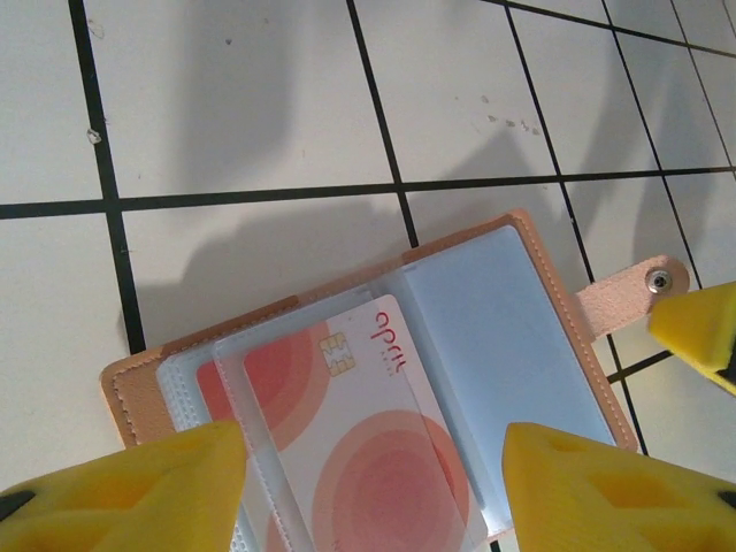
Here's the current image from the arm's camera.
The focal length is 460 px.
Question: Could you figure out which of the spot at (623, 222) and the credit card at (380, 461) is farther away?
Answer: the spot at (623, 222)

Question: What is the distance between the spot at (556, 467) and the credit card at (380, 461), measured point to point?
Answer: ~72 mm

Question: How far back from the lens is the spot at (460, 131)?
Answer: ~201 mm

